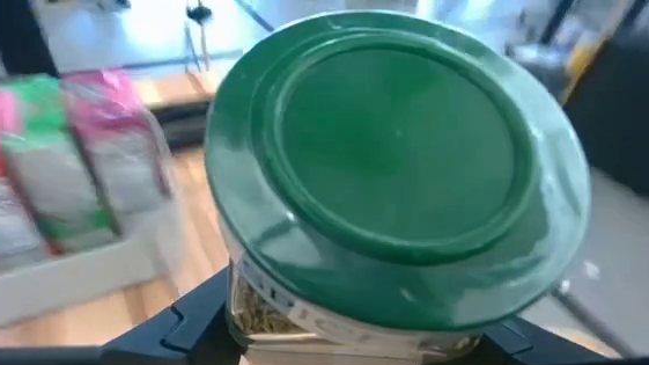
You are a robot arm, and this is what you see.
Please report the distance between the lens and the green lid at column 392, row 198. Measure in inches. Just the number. 2.2
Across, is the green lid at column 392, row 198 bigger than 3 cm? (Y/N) Y
